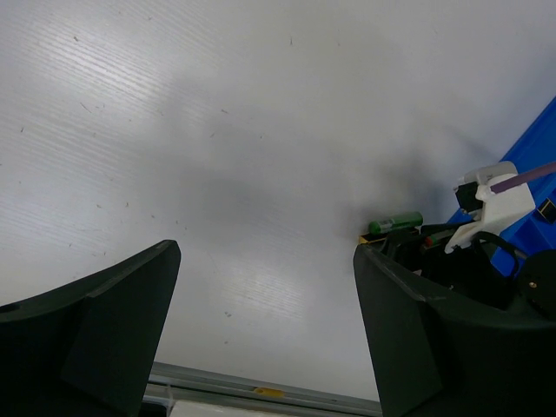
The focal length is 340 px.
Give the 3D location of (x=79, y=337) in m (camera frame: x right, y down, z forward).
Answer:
(-0.042, 0.027, 0.071)

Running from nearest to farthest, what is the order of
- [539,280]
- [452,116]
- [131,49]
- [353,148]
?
[539,280], [131,49], [353,148], [452,116]

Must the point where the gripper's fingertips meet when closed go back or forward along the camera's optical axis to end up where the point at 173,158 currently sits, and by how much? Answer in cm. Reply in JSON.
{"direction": "forward", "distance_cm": 19.1}

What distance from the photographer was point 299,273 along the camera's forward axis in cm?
42.2

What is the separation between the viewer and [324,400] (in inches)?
19.76

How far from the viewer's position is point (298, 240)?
0.408 metres

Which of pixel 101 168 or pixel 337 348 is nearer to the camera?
pixel 101 168

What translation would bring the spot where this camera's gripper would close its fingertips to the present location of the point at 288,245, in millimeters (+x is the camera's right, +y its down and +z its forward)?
(19, 23, 256)

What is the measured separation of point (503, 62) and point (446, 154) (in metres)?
0.128

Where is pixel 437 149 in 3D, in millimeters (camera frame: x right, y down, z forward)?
(200, -78, 427)

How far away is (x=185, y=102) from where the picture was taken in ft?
1.077

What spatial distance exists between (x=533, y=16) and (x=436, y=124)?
174mm

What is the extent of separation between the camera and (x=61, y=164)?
1.027ft

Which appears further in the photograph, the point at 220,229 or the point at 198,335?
the point at 198,335

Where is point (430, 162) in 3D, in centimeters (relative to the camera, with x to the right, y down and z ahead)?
(19.3, -6.2, 43.0)

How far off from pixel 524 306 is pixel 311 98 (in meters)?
0.263

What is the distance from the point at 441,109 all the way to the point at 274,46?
0.220 metres

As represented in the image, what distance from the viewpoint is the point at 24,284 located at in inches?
13.17

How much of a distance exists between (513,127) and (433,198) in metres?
0.146

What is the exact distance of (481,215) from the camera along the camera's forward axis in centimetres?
28.2

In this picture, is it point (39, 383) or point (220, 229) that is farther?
point (220, 229)

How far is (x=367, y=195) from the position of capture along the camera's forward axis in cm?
41.7

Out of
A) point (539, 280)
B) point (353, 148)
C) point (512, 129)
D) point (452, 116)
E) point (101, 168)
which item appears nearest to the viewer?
point (539, 280)

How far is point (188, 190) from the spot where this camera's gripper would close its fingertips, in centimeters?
22.5

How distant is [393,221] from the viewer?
42.0 centimetres

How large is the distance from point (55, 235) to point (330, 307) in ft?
1.078

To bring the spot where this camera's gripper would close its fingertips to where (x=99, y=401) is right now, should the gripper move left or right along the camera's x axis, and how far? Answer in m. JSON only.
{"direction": "left", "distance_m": 0.037}
